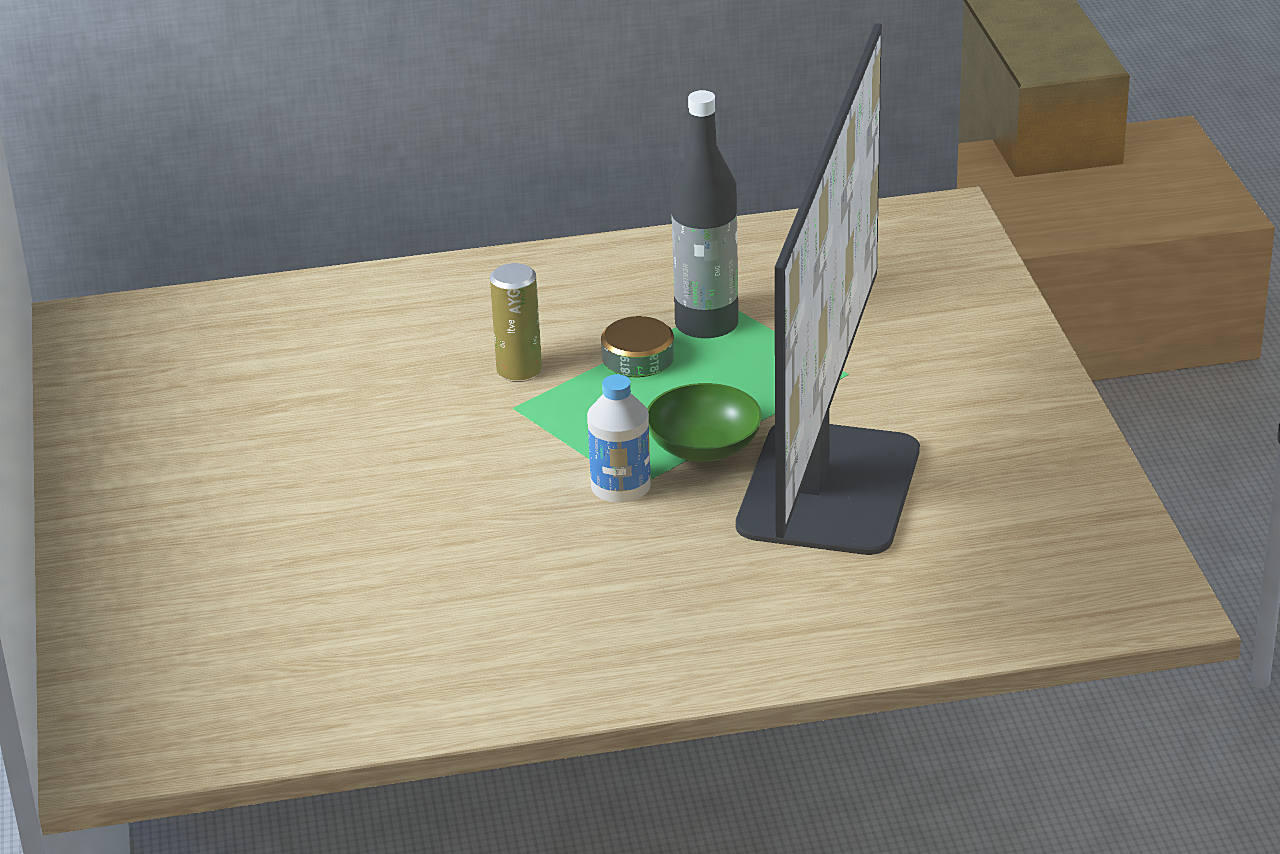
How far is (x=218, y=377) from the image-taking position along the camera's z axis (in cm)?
328.3

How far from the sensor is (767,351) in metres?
3.290

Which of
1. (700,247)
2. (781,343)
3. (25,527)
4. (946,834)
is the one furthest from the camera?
(946,834)

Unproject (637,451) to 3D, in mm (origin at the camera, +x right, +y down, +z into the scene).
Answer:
(-3, 26, 3023)

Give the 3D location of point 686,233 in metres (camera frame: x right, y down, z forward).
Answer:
(0.054, -0.223, 3.242)

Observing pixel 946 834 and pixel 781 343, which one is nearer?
pixel 781 343

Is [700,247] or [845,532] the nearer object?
[845,532]

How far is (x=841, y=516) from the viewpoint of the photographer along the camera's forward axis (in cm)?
300.4

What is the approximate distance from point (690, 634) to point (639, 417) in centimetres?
27.0

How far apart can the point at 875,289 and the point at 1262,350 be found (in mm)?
1646

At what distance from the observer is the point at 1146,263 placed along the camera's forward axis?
465.8cm

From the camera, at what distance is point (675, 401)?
3165mm

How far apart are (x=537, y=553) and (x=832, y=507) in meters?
0.321

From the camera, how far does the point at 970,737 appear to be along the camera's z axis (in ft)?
13.255

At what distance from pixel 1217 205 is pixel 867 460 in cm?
183.3

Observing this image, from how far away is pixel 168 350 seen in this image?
333.4cm

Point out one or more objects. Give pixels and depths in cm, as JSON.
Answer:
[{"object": "can", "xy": [637, 346], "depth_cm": 324.3}]

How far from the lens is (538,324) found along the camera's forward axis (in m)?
3.230
